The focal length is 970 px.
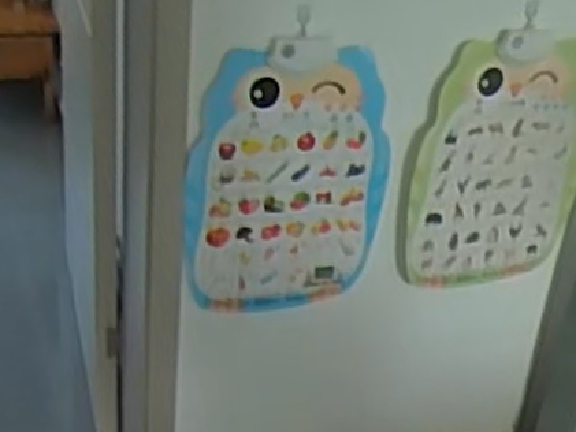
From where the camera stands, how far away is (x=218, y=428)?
1.809 metres

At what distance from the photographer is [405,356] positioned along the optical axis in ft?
6.151

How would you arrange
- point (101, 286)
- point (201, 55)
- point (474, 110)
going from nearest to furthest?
1. point (201, 55)
2. point (474, 110)
3. point (101, 286)

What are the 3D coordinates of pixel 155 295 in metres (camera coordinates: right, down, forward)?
(-0.224, 0.135, 1.631)

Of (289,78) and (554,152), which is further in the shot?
(554,152)

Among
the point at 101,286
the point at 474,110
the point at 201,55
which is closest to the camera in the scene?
the point at 201,55

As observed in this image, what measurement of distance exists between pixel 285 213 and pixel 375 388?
0.462 m

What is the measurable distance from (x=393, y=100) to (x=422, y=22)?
0.134 metres

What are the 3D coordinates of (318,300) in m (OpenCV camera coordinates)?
(0.055, 0.153, 1.759)

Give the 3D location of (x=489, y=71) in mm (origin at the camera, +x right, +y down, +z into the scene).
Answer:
(337, -242, 1637)

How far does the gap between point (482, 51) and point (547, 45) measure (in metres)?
0.114

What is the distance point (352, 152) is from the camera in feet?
5.402

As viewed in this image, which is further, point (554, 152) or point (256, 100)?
point (554, 152)

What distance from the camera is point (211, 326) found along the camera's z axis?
170.1 centimetres

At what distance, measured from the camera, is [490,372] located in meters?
1.916

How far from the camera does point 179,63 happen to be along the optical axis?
147.6cm

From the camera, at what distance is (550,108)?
171.0 centimetres

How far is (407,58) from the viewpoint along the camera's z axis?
1.607 meters

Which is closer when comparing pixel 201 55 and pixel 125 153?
pixel 201 55

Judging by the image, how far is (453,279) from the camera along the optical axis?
1815 mm

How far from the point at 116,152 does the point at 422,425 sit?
82.4 centimetres

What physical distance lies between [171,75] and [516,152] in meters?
0.646

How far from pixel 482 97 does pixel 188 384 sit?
0.726 m
